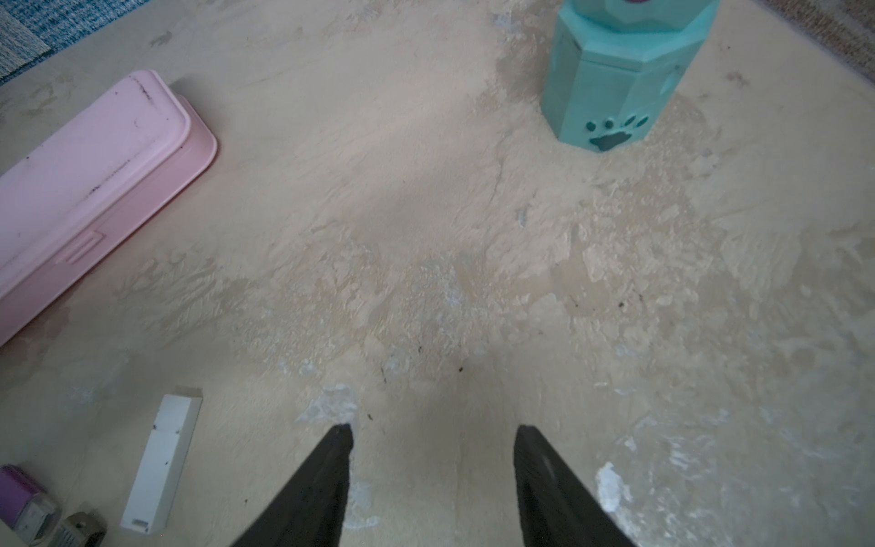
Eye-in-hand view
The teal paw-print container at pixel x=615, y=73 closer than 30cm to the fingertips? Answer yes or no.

Yes.

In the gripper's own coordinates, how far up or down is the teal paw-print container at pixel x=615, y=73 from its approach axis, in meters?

Up by 0.10m.

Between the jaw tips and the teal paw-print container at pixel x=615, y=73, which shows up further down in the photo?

The jaw tips.

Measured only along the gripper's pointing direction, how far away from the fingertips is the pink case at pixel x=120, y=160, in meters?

0.14m.

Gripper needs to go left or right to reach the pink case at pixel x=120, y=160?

Left.

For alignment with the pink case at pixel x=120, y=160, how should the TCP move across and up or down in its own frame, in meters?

Left by 0.20m and up by 0.06m.

